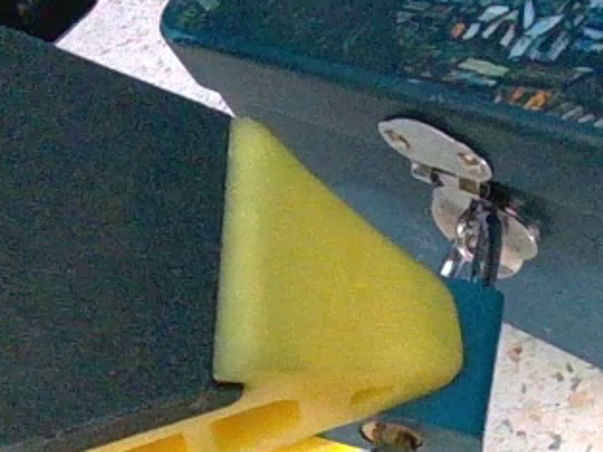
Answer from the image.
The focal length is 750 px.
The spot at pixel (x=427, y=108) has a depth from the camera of 11.8cm.
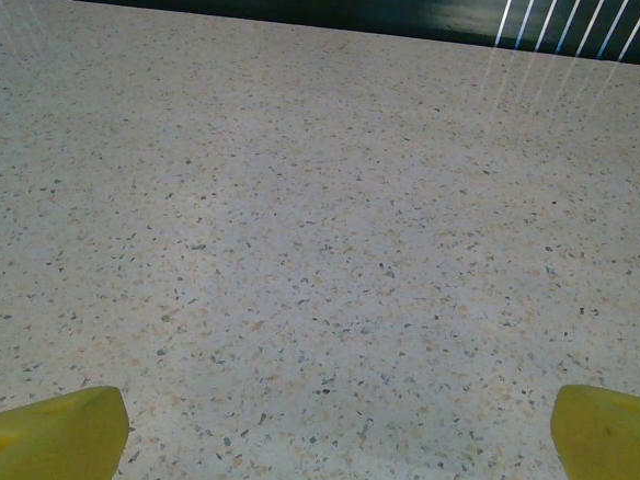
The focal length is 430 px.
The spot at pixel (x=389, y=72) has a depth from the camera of 35.7cm.
